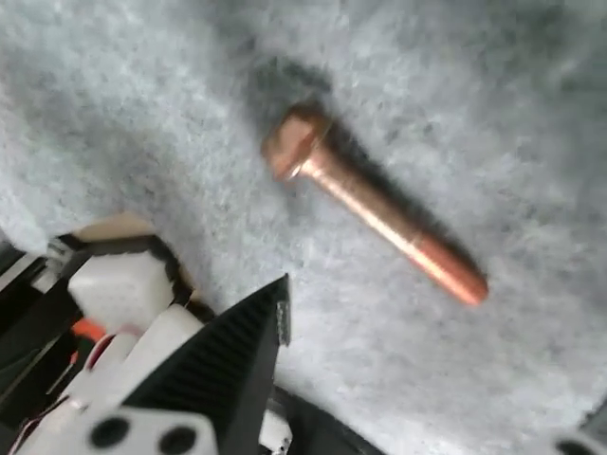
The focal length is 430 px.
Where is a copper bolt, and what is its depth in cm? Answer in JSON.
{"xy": [370, 204], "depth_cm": 11.3}
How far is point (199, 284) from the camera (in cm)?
18.6
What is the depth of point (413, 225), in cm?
11.6
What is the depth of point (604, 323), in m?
0.118
